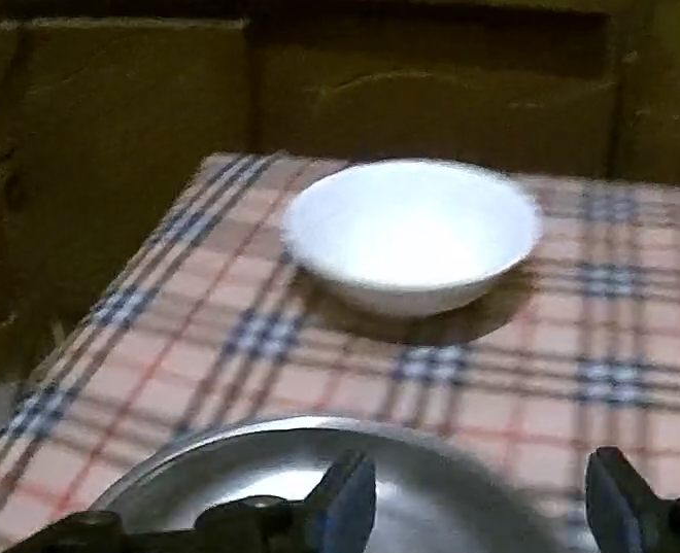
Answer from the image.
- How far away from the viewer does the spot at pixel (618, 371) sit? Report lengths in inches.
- 16.2 inches
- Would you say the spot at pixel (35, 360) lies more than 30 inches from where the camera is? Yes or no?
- Yes
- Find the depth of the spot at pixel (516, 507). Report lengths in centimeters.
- 30.7 centimeters
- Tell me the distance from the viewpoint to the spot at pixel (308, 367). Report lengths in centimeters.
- 43.1 centimeters
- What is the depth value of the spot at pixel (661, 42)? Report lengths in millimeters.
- 658 millimeters
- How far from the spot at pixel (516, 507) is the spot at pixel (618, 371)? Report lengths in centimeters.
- 14.1 centimeters
